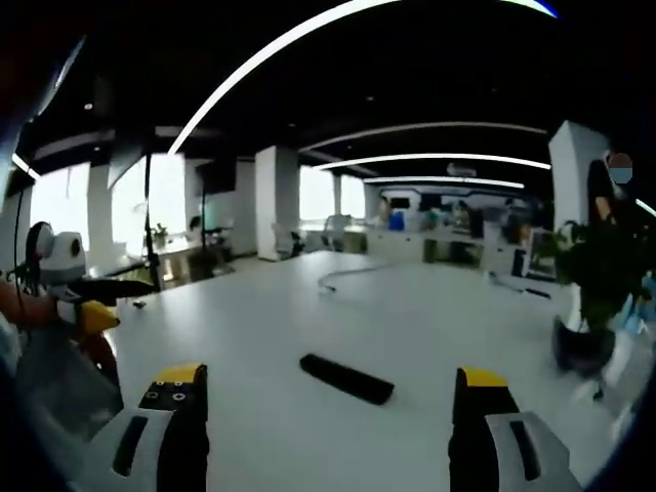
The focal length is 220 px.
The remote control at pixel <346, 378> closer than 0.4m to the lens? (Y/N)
Y
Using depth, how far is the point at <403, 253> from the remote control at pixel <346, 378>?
2.47m
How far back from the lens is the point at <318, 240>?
3.15m
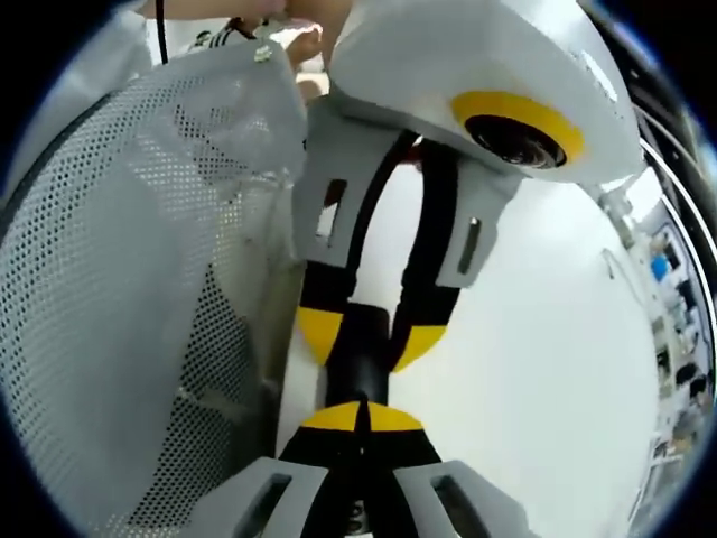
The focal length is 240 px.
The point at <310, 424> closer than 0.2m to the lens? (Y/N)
Y
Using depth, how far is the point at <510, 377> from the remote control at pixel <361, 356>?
0.13m
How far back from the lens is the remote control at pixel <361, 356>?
0.14m
